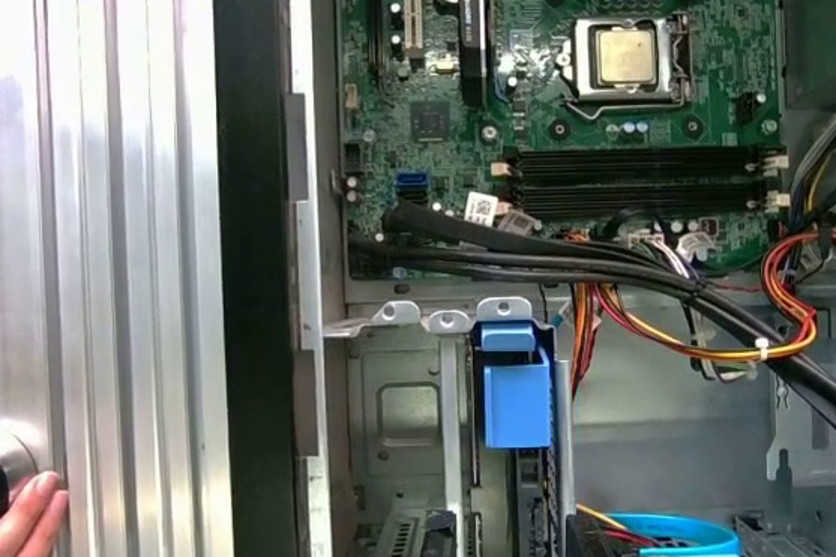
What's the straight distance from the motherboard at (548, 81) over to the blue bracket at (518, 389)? I get 20.7cm.
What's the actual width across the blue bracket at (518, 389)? Maybe 2.1cm.
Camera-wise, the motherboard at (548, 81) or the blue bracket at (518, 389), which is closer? The closer one is the blue bracket.
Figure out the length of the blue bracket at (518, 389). About 3.9cm, I think.
